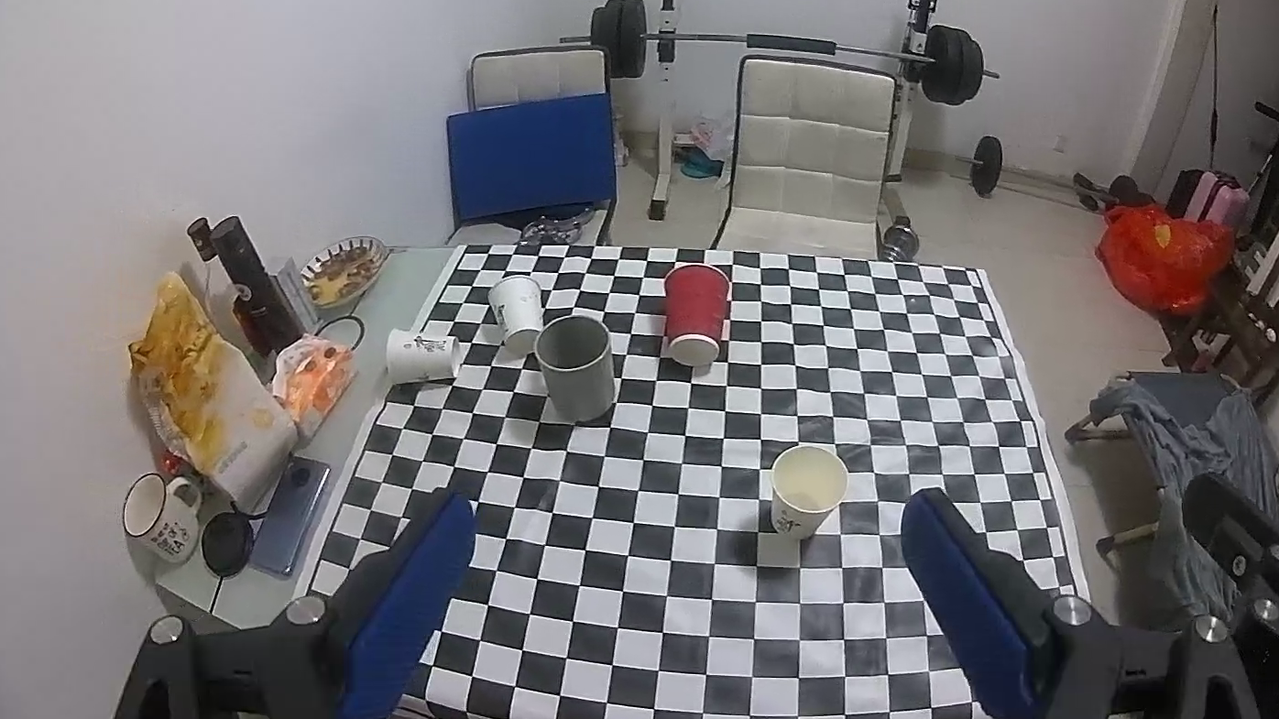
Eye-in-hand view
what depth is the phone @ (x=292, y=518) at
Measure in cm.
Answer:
~50.9 cm
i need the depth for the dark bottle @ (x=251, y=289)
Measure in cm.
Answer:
~57.1 cm
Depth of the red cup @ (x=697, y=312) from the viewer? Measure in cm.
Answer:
~70.6 cm
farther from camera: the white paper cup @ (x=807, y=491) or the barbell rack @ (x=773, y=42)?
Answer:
the barbell rack
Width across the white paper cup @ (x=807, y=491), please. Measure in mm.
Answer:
~76 mm
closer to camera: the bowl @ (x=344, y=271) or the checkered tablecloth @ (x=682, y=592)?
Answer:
the checkered tablecloth
